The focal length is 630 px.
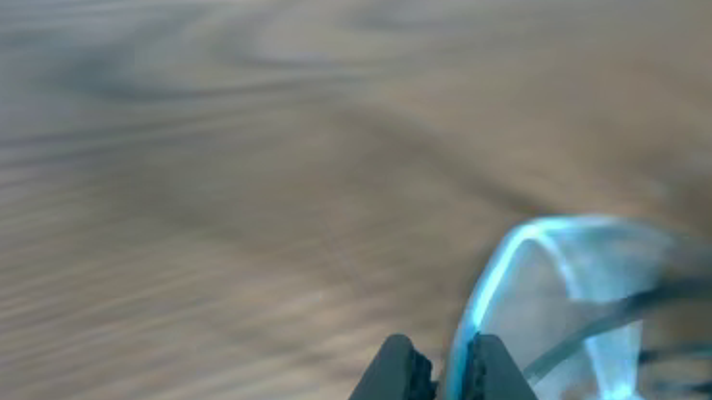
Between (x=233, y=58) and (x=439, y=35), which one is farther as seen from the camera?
(x=439, y=35)

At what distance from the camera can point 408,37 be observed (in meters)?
0.467

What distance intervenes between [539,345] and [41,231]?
296 millimetres

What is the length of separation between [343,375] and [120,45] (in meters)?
0.248

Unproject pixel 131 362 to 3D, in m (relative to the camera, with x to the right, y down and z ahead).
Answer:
(-0.113, 0.082, 0.347)

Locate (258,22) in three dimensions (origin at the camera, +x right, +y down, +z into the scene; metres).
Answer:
(-0.066, -0.125, 0.443)

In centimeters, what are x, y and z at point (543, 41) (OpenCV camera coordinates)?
(15.6, -13.2, 49.8)

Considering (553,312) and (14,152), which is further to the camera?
(553,312)

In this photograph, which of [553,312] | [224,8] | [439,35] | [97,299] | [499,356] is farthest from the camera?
[439,35]

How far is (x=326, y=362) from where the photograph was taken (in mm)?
365

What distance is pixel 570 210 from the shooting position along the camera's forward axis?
43.9cm

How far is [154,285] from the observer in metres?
0.364

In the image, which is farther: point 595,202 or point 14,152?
point 595,202

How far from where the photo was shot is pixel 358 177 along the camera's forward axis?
0.413 metres

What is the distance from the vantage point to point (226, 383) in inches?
13.84

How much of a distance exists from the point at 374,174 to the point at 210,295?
0.412 ft

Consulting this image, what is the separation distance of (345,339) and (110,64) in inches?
8.77

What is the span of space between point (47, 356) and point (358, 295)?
16.1cm

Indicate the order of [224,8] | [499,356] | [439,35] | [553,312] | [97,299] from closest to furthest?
[499,356] → [97,299] → [553,312] → [224,8] → [439,35]

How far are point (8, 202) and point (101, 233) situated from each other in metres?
0.049

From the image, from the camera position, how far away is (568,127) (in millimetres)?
468

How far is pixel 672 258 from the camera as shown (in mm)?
442

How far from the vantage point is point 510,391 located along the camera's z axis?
74 millimetres
